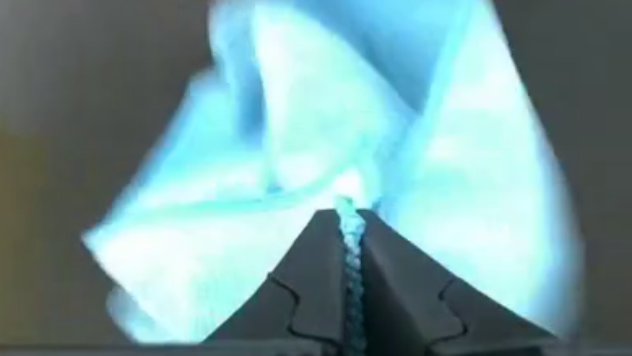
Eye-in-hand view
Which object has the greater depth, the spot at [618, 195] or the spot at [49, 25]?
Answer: The spot at [49, 25]
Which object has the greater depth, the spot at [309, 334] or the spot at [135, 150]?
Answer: The spot at [135, 150]
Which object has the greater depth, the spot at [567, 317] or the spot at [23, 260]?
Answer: The spot at [23, 260]
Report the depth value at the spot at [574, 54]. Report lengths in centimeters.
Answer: Approximately 27.1 cm
